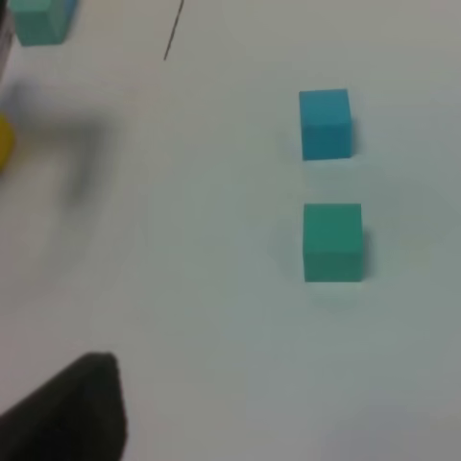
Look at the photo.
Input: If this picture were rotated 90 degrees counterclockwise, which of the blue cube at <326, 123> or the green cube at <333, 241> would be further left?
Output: the blue cube
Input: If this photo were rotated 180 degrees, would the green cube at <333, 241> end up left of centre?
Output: yes
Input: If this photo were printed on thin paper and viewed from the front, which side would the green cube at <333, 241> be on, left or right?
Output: right
